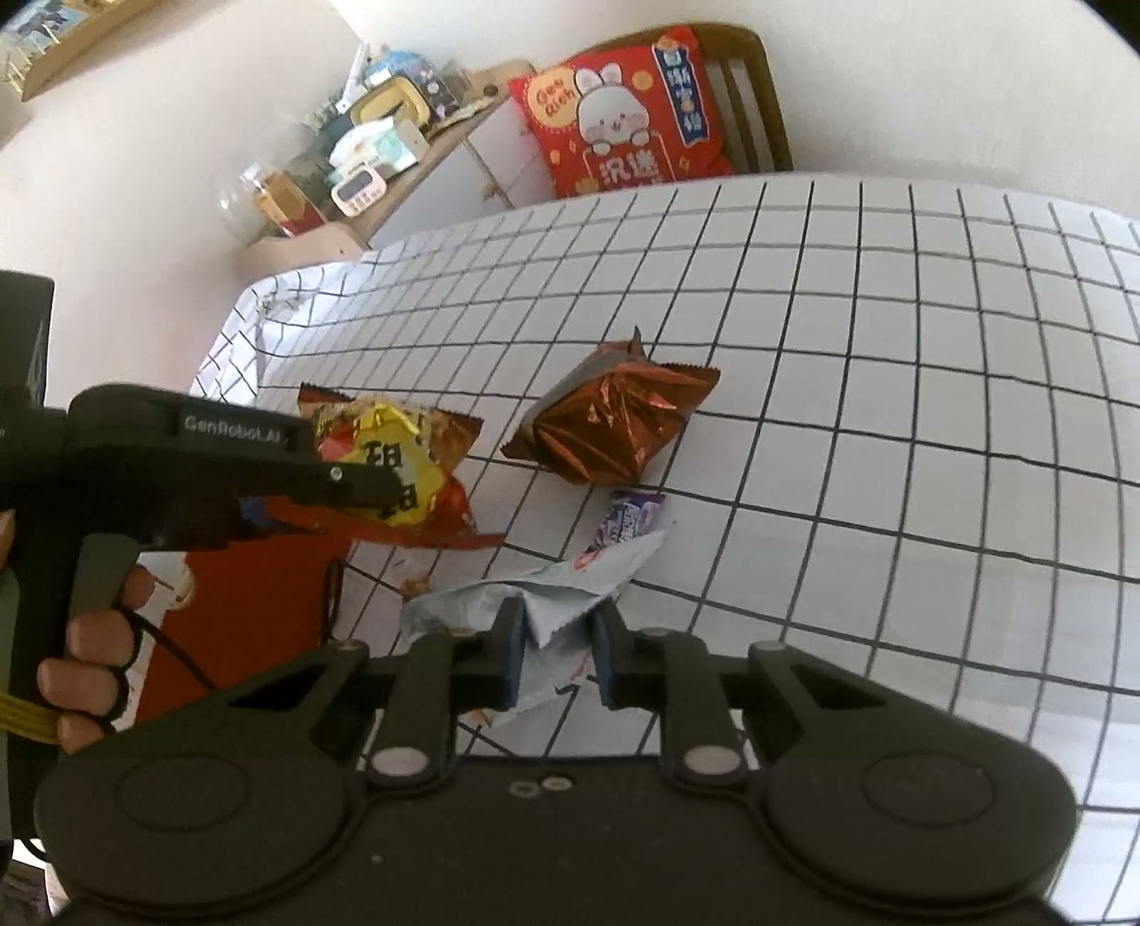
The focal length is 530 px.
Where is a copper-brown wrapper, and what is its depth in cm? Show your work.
Pixel: (607, 419)
Edges: (566, 376), (659, 451)
Size in the image = sqrt((659 - 566)^2 + (451 - 376)^2) = 119 px
Physical size: about 5.7 cm
Depth = focal length * physical size / size in the image = 530 * 5.7 / 119 = 25.4 cm
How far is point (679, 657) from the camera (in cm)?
8.7
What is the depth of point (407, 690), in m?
0.072
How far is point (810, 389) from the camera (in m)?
0.242
